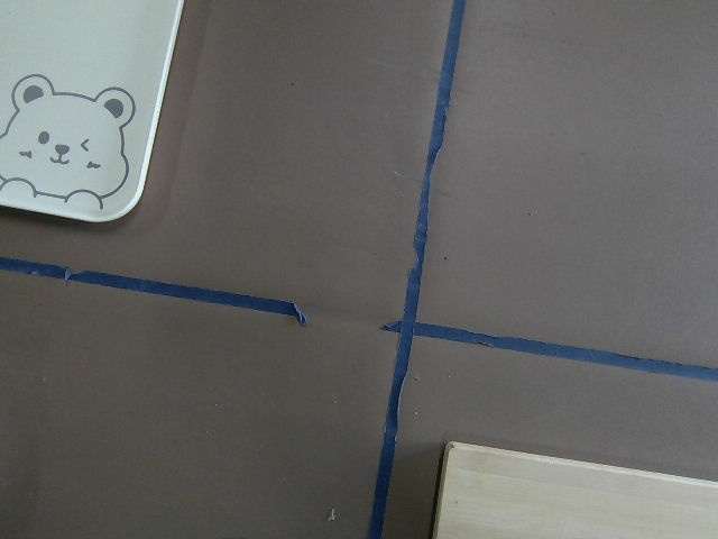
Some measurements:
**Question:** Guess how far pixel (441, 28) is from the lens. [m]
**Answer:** 0.422 m

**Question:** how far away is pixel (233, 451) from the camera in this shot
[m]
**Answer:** 0.396 m

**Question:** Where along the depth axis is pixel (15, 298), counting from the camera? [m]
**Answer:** 0.408 m

